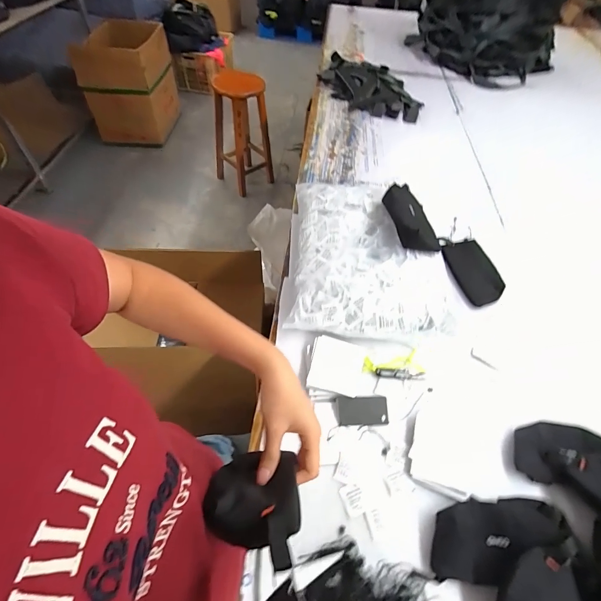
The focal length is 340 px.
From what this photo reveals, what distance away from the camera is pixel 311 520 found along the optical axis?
510 mm

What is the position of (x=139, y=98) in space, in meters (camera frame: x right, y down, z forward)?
(-1.023, -1.280, 2.153)

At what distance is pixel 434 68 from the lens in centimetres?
187.1

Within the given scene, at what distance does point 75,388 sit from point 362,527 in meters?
0.472

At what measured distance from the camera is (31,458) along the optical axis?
6.80 inches

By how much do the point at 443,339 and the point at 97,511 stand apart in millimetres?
629

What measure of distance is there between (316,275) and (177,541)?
0.505m

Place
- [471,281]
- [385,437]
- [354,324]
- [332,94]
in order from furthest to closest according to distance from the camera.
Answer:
1. [332,94]
2. [471,281]
3. [354,324]
4. [385,437]

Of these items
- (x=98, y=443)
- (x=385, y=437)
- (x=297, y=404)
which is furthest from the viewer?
(x=385, y=437)

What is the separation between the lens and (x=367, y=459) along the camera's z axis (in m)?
0.563

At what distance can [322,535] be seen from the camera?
49.7 cm

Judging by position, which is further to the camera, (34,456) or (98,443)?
(98,443)

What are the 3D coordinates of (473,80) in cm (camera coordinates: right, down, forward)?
(86.9, -110.1, 170.1)

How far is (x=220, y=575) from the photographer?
32.8 centimetres

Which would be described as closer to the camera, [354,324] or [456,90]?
[354,324]

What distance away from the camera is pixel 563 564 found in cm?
44.3

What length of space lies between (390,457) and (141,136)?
2.670 m

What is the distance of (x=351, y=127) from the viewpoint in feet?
4.269

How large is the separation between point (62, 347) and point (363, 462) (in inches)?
19.47

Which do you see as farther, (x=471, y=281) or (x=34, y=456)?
(x=471, y=281)

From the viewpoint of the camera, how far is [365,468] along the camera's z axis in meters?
0.554

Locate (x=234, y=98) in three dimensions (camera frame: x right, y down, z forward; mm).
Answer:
(-342, -1047, 1756)

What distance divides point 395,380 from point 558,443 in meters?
0.274
